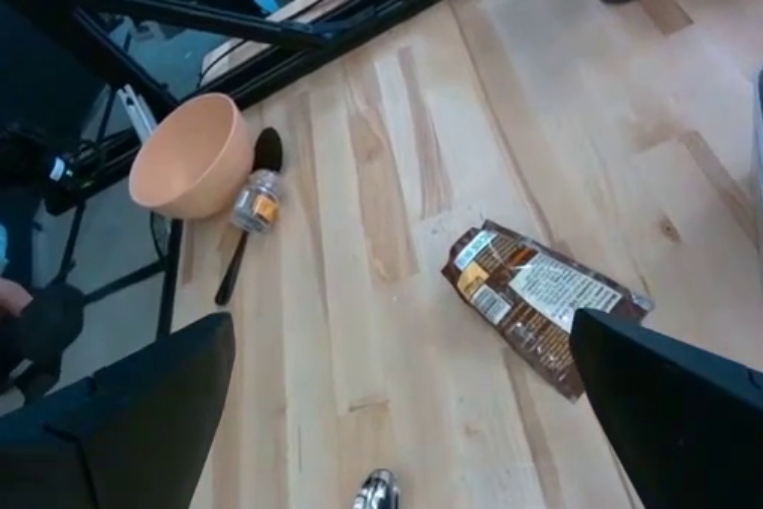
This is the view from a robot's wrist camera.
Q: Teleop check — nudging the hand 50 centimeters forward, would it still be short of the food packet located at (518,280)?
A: No.
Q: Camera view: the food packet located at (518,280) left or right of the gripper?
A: right
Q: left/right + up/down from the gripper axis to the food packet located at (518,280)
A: Right 9.1 centimeters and down 7.7 centimeters.
